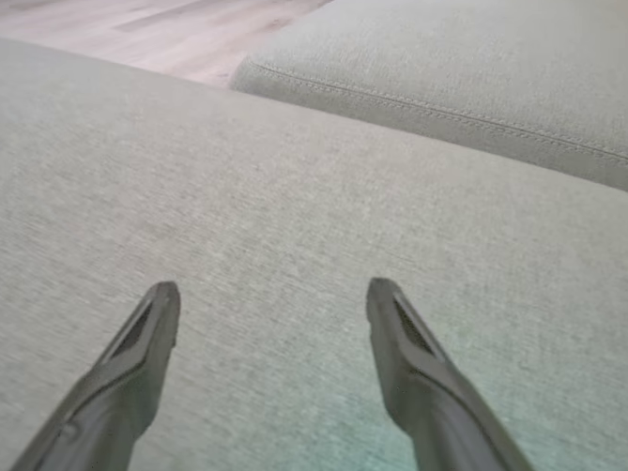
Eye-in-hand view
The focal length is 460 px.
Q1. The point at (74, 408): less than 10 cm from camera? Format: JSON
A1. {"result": true}

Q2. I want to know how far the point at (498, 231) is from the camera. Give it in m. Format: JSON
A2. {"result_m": 0.201}

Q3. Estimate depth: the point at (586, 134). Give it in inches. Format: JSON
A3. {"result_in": 16.5}

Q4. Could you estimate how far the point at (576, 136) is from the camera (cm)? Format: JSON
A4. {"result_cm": 42.0}

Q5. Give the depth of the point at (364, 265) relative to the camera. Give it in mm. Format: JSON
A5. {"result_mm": 167}

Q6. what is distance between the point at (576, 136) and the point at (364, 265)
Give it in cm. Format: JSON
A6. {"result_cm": 33.9}

